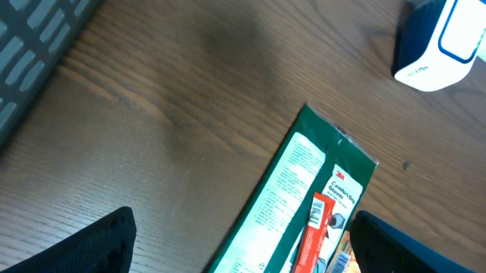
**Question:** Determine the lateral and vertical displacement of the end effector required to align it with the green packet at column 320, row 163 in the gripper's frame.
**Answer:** Right by 95 mm; down by 94 mm.

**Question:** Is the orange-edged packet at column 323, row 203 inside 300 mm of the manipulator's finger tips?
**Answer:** Yes.

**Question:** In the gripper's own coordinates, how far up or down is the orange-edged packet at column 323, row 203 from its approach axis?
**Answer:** Down by 134 mm.

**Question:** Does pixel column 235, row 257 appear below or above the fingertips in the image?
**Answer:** Below.

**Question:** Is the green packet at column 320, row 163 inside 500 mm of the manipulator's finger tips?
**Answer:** Yes.

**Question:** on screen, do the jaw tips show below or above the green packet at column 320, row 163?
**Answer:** Below.

